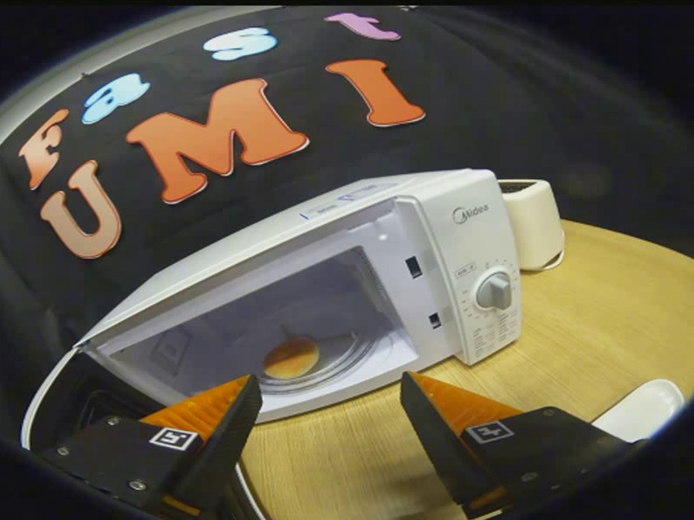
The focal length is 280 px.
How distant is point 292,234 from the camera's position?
184mm

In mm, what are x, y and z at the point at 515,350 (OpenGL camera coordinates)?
(185, -107, -251)

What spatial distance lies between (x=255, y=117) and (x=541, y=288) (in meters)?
0.655

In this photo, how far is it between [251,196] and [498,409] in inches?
24.58

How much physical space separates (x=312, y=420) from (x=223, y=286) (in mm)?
208

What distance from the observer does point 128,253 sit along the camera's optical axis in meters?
0.571

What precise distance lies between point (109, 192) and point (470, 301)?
787 mm

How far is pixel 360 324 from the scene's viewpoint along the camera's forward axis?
0.336 m

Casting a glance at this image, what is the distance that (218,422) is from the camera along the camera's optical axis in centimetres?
8.2

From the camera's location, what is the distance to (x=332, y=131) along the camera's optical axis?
22.92 inches

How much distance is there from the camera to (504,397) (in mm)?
206

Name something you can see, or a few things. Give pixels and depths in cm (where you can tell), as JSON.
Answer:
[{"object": "control panel", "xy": [481, 262], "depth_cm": 19.3}, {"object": "glass turntable", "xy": [328, 359]}, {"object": "food", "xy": [289, 359], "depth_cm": 33.2}, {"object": "white appliance", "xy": [531, 219], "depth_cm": 33.4}, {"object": "white dish", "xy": [640, 409]}, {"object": "microwave", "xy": [320, 289]}]

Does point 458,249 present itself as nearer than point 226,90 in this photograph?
Yes

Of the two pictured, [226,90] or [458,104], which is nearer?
[226,90]

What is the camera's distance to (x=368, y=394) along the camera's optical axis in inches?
10.84

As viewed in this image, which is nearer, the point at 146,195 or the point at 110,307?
the point at 146,195

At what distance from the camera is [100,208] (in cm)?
51.1

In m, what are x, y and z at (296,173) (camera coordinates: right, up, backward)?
(-0.109, 0.224, -0.601)
